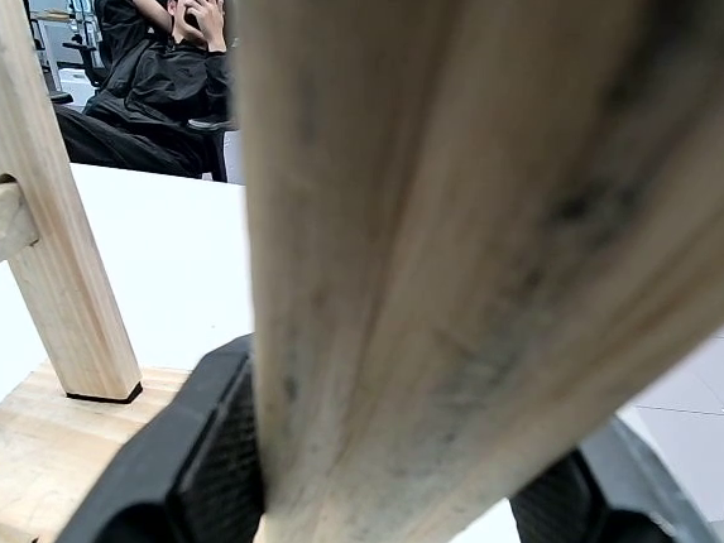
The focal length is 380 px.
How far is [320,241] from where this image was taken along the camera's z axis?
45mm

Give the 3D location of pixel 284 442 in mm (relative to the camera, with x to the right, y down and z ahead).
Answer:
(-13, 29, 62)

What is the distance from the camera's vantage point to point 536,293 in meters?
0.041

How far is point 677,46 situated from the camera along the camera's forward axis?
0.102 ft

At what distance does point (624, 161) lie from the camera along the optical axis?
0.114ft

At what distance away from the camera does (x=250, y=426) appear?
0.064 meters

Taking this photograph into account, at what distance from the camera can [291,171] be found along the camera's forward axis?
0.043 meters

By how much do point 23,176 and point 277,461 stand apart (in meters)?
0.173

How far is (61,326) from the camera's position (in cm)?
20.3

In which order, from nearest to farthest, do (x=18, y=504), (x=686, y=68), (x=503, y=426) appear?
(x=686, y=68), (x=503, y=426), (x=18, y=504)

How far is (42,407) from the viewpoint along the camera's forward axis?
21.8 cm

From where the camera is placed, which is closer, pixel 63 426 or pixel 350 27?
pixel 350 27

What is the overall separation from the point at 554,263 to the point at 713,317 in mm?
21

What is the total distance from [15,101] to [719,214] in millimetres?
206

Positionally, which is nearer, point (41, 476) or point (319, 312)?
point (319, 312)

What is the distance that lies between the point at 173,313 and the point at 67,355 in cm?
12.1

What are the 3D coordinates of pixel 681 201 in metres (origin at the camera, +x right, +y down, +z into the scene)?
(0.030, -0.007, 0.035)

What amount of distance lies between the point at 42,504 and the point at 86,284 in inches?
3.98

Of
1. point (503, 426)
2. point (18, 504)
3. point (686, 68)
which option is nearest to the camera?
point (686, 68)

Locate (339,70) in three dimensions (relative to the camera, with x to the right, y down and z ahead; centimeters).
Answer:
(-0.2, -1.9, 3.8)

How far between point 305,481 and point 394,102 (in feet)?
0.200

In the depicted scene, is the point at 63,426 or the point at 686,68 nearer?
the point at 686,68

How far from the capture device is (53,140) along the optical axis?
166 millimetres
